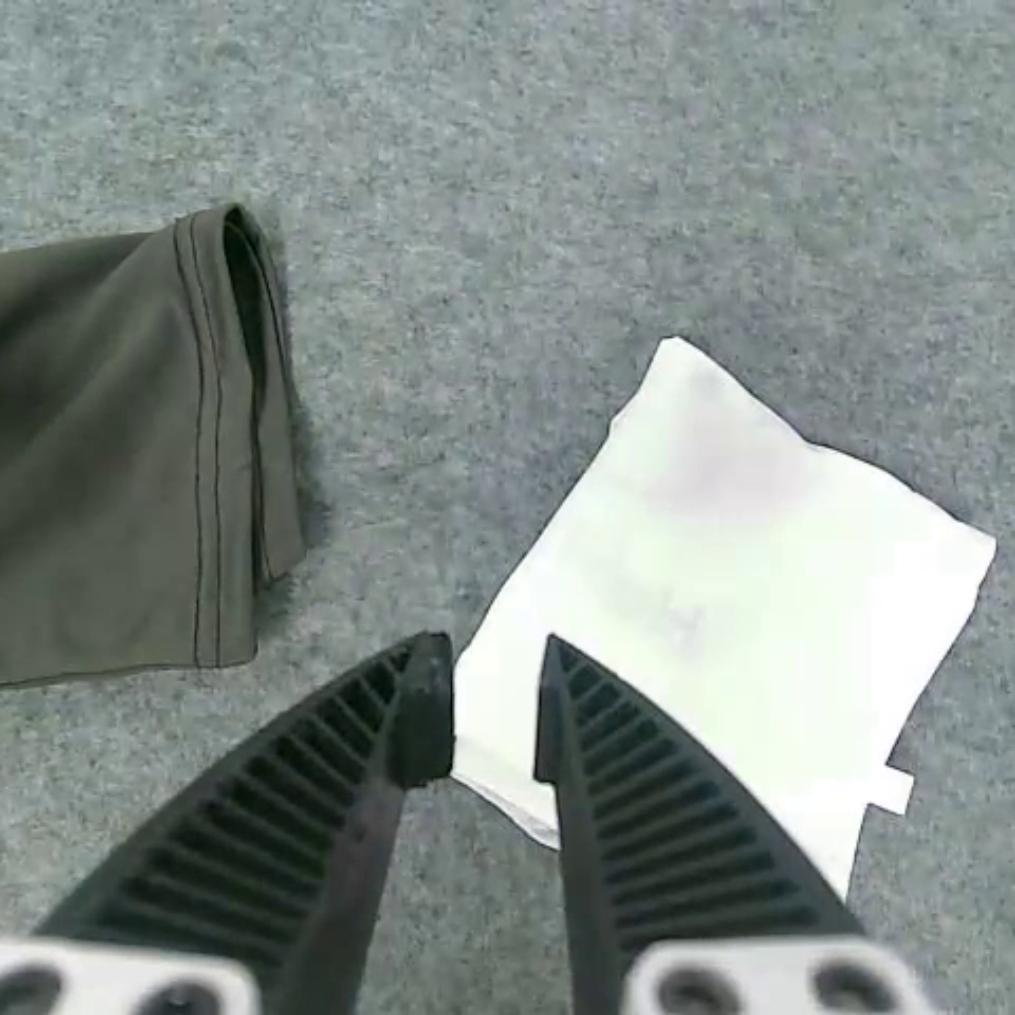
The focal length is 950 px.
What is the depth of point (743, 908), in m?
0.085
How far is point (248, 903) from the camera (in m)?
0.085
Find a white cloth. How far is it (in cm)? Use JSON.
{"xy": [755, 576], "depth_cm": 33.8}
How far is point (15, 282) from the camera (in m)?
0.316
